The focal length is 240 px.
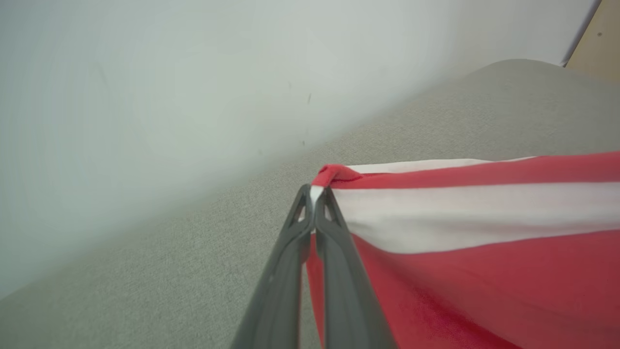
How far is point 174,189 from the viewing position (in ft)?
1.38

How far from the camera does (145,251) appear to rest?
0.812ft

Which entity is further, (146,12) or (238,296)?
(146,12)

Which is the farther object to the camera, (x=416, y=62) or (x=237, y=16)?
(x=416, y=62)

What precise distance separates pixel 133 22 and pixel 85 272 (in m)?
0.30

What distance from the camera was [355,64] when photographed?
1.557 feet

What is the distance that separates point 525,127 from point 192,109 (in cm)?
49.6

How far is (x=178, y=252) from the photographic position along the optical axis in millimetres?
239

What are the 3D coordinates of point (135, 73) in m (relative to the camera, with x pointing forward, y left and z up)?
(0.305, 0.232, 0.148)

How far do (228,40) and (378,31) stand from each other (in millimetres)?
295

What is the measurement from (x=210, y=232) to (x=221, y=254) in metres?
0.04

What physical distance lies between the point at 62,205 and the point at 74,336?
0.25 meters

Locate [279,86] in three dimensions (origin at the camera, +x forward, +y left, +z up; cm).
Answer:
(41.8, 5.4, 17.6)

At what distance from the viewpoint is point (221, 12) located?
31.7 cm

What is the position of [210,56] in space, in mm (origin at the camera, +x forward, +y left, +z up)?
(339, 144, 188)

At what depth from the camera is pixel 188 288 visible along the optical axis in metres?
0.21

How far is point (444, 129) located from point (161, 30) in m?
0.41

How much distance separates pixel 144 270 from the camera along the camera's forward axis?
229mm

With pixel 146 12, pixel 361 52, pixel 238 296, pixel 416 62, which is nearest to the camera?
pixel 238 296

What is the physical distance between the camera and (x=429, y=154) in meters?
0.30

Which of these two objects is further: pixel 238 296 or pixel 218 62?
pixel 218 62

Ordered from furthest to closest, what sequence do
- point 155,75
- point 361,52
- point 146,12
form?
1. point 361,52
2. point 155,75
3. point 146,12

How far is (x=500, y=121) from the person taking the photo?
34.0 centimetres
